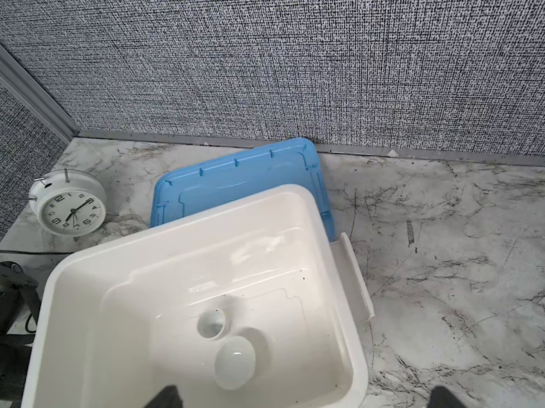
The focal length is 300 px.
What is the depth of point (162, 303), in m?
0.482
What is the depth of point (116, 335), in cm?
41.5
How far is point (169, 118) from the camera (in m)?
0.708
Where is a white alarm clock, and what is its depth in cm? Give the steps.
Location: (65, 194)
Edge pixels: (67, 169), (67, 235)
Apparent size = 235 − 169 = 66 px
Real size ≈ 11.8 cm
Distance from the camera = focal length × real size ÷ apparent size = 300 × 11.8 ÷ 66 = 53.6 cm
